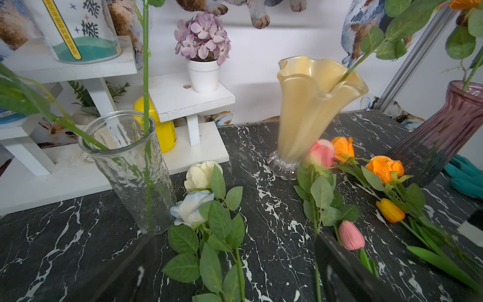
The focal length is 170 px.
If this photo were printed on thin paper and viewed from the back against a light, which side would the pink tulip @ [353, 240] be on, right or left?
left
If the pink tulip @ [353, 240] were packed so it is in the same image column as the white-blue rose @ [185, 211], would that mean pushing it left?
yes
